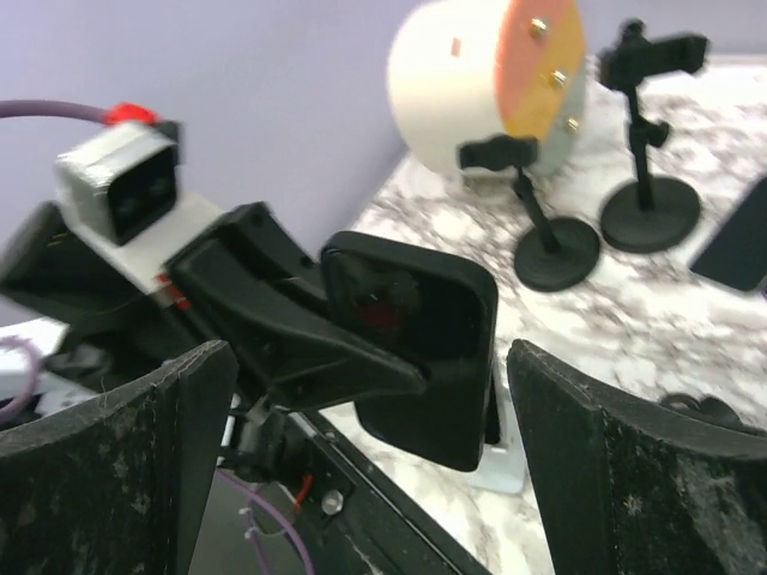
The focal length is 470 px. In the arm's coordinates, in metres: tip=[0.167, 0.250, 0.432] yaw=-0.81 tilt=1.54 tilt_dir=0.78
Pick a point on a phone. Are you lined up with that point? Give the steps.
Phone: at (424, 304)
Where the gripper would land, going straight down: (606, 548)
Offset right in the image: about 0.009 m (as if seen from straight overhead; perspective puts the point's pixel left of the landing spot)
Offset up in the image: about 0.031 m
Image right, in the arm's axes = (cos(yaw), sin(yaw)) = (cos(-0.81), sin(-0.81)) = (0.689, -0.724)
Image up, in the arm's axes = (-sin(yaw), cos(yaw)) = (0.724, 0.689)
Move = offset right * image right + offset up * image up = 0.009 * (0.689, -0.724) + 0.031 * (0.724, 0.689) = (0.029, 0.015) m
New position = tip + move = (0.167, 0.250) + (0.029, 0.015) = (0.196, 0.265) m
Distance to move = sqrt(0.029^2 + 0.015^2) = 0.033 m
Lined up (within 0.02 m)? 0.033 >= 0.02, so no
